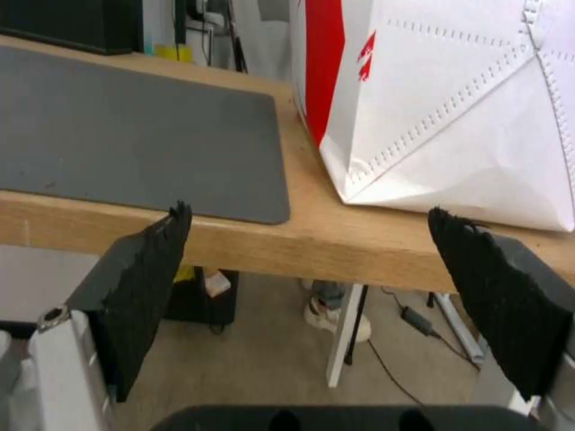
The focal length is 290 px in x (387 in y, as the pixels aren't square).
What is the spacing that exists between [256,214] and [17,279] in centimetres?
121.3

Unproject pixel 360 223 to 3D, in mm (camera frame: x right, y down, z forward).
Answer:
(47, 4, 187)

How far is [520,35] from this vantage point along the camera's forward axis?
0.174 metres

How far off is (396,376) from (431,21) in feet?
3.961

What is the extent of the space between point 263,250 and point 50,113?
0.768ft

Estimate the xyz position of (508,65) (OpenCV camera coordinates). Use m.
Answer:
(0.134, -0.068, 0.177)

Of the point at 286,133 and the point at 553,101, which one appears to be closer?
the point at 553,101

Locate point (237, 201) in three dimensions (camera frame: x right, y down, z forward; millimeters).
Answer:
(-31, -7, 185)

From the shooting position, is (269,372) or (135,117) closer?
(135,117)

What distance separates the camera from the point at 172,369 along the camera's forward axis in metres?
1.045

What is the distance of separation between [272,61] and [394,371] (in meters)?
1.999

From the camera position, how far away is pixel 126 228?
0.547 feet

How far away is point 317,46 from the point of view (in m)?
0.221

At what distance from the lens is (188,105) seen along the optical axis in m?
0.359

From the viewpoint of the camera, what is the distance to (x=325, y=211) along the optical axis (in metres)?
0.193

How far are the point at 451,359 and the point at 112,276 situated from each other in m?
1.529

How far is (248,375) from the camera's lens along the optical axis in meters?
1.083

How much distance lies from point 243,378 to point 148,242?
1.081m

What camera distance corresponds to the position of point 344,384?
1.133 meters

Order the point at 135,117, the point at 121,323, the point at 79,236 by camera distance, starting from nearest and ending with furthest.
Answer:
the point at 121,323
the point at 79,236
the point at 135,117

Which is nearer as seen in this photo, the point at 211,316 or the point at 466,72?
the point at 466,72

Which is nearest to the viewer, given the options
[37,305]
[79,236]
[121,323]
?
[121,323]

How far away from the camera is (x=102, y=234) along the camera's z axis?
0.168 metres
